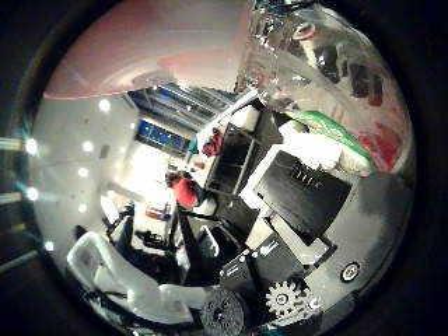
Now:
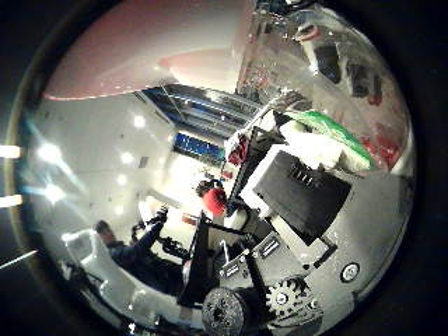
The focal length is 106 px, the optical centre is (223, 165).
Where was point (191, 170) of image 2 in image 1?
[154, 161]
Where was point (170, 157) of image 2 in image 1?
[132, 146]
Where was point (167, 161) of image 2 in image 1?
[128, 151]
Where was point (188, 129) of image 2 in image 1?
[152, 116]
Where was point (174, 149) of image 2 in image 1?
[136, 137]
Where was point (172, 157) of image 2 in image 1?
[134, 146]
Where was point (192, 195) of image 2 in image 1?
[155, 187]
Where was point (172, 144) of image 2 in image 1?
[135, 133]
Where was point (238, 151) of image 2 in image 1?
[213, 144]
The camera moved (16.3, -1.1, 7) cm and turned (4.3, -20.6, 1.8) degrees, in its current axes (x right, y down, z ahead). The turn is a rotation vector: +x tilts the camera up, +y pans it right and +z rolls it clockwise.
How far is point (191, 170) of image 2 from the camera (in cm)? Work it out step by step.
In image 1: (154, 161)
Lens distortion: too large to triangulate
Depth by eye: about 655.7 cm
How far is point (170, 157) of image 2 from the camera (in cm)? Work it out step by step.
In image 1: (132, 146)
Lens distortion: too large to triangulate
Depth by eye: about 655.1 cm
